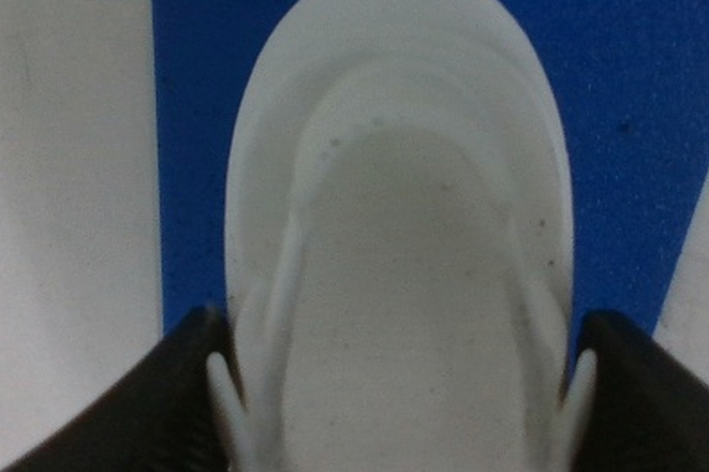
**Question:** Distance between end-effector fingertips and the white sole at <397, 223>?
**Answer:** 1.2 in.

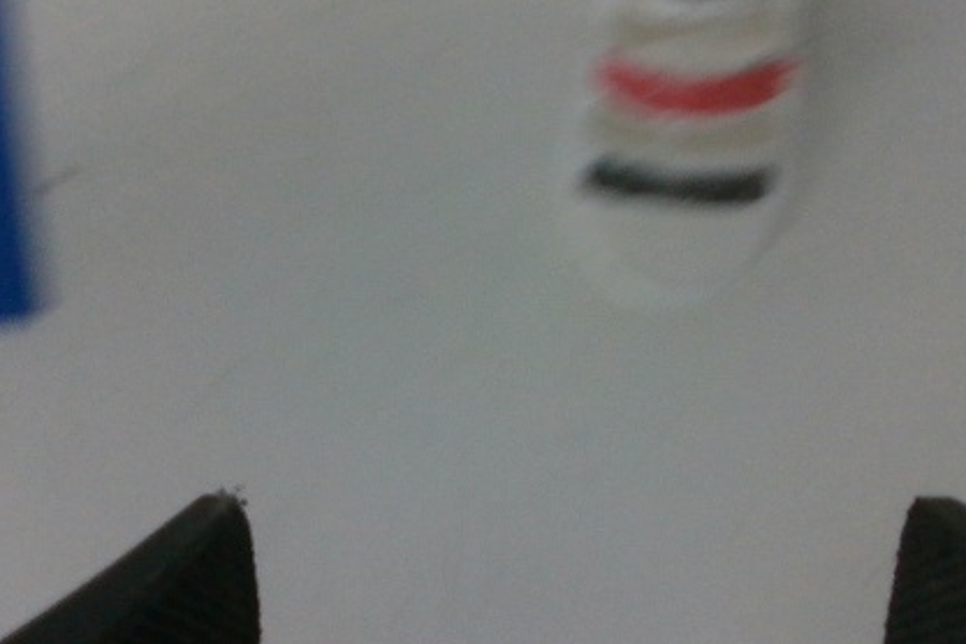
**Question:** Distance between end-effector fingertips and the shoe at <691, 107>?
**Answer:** 5.0 in.

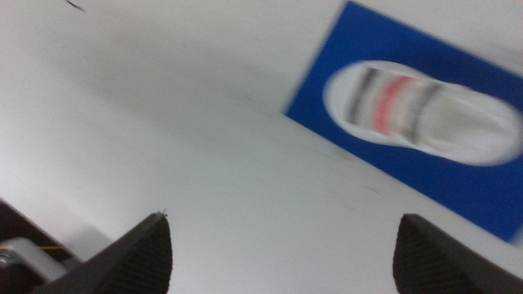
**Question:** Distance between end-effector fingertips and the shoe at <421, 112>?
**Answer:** 6.2 in.

